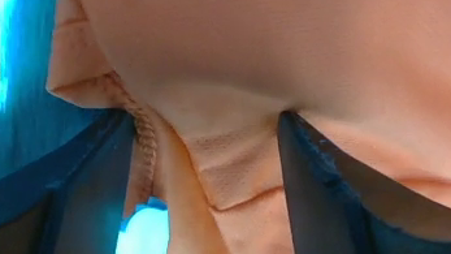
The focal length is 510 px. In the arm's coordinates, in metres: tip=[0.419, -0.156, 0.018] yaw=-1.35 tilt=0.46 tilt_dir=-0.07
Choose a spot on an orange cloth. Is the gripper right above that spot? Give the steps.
Orange cloth: pixel (450, 43)
Where the gripper would land: (204, 126)
Error right in the picture ≈ 0.066 m
Error up in the picture ≈ 0.027 m
Picture right, in the arm's axes = (cos(yaw), sin(yaw)) = (cos(-1.35), sin(-1.35)) = (0.219, -0.976)
Picture up, in the arm's axes = (-sin(yaw), cos(yaw)) = (0.976, 0.219)
Move = error right · picture right + error up · picture up = 0.066 · (0.219, -0.976) + 0.027 · (0.976, 0.219) = (0.041, -0.059) m
Goal = tip + move = (0.419, -0.156) + (0.041, -0.059) = (0.460, -0.215) m
Length of the move = √(0.041² + (-0.059)²) = 0.072 m
Lined up (within 0.02 m)? 0.072 ≥ 0.02, so no
